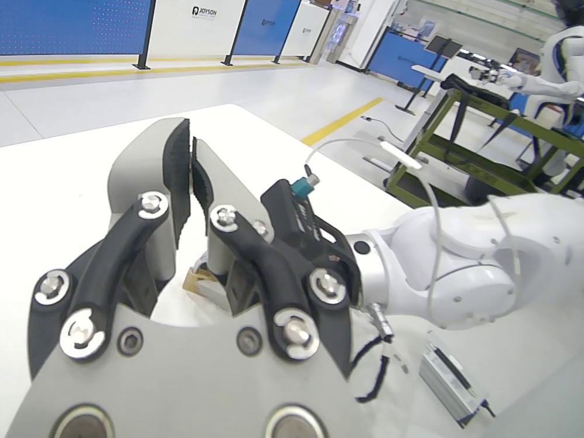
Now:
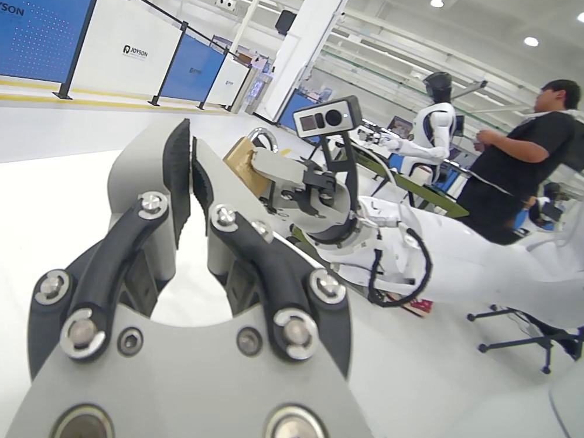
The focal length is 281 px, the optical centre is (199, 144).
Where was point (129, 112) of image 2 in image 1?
[203, 74]
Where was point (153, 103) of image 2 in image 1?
[226, 63]
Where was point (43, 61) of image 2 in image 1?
[120, 36]
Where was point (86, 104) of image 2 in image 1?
[163, 72]
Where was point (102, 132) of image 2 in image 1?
[180, 97]
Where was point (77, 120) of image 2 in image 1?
[155, 88]
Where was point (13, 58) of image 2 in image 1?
[95, 37]
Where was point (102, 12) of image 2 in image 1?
out of view
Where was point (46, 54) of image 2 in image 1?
[123, 29]
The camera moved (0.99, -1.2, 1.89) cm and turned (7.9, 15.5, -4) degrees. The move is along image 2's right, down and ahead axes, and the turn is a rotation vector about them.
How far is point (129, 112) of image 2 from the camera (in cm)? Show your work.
In image 1: (203, 74)
Lens distortion: small
Corrected for the turn = (203, 74) rotated by (-7.9, -15.5, 4) degrees = (130, 110)
Shift in y = 110 − 112 = -2 px, too small to triangulate
Depth by eye ≈ 301.4 cm
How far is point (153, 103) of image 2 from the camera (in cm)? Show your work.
In image 1: (226, 63)
Lens distortion: small
Corrected for the turn = (226, 63) rotated by (-7.9, -15.5, 4) degrees = (154, 103)
Shift in x = 154 − 153 = 1 px, too small to triangulate
Depth by eye ≈ 377.9 cm
